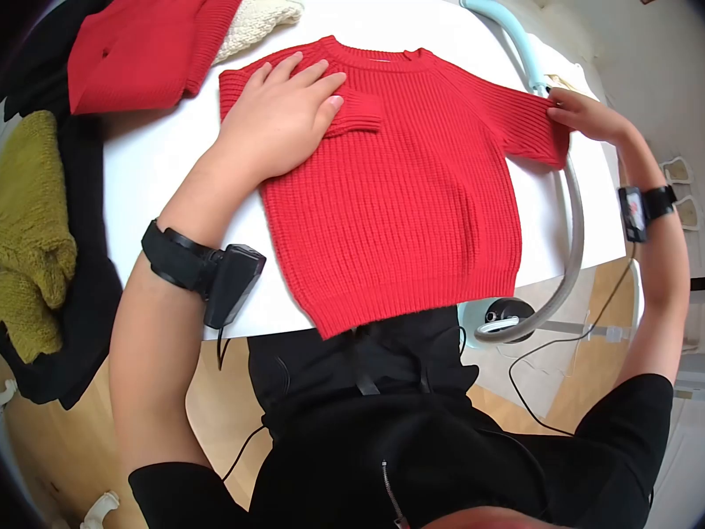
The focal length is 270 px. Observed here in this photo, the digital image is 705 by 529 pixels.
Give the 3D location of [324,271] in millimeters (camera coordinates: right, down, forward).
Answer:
(-25, 7, 243)

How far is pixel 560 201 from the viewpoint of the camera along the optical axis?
345mm

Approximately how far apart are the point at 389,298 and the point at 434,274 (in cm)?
5.5

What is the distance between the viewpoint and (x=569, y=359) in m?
1.20

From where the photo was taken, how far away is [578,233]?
0.31 metres

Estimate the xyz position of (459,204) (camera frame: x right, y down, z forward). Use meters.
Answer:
(0.117, -0.067, 0.276)

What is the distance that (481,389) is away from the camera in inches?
42.46

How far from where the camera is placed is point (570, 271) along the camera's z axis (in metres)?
0.32

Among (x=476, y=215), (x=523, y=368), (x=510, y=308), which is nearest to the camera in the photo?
(x=476, y=215)

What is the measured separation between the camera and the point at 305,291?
0.23 meters

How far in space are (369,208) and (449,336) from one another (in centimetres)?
33.3

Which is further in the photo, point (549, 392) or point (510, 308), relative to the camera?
point (549, 392)

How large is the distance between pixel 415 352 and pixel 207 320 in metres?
0.32

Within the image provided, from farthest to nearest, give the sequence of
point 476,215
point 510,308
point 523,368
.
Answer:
point 523,368
point 510,308
point 476,215

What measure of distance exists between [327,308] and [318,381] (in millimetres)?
211

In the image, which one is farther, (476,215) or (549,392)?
(549,392)

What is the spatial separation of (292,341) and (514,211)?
1.252 ft

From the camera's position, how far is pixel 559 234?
1.117 ft

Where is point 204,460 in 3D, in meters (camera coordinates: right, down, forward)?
(-0.140, 0.177, 0.170)

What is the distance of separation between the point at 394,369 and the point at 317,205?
0.29 m

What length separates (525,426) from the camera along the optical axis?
1.11 m

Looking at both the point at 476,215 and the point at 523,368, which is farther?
the point at 523,368

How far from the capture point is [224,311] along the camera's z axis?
19.3 centimetres
